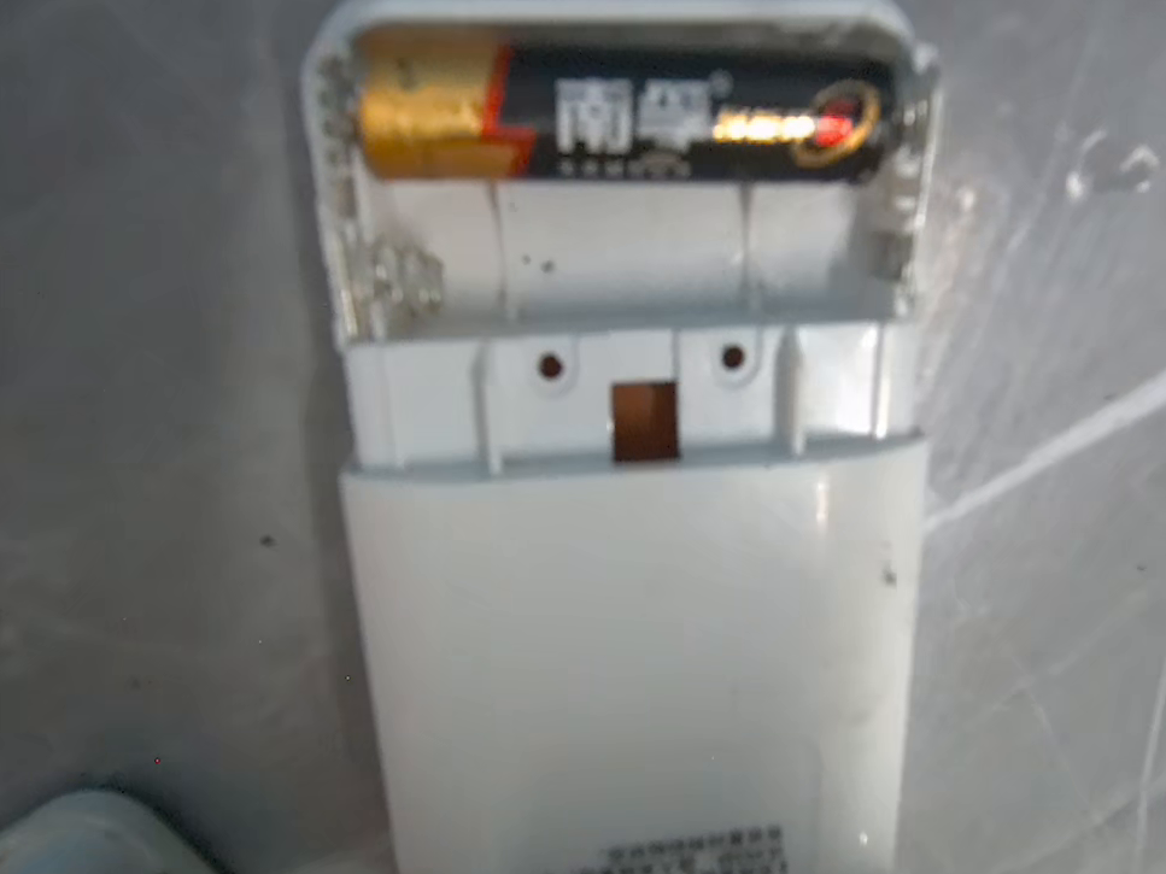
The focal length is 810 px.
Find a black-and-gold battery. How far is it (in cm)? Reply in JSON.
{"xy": [479, 107], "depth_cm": 6.6}
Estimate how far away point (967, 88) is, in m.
0.08
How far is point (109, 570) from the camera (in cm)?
8.8
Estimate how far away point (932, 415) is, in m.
0.09
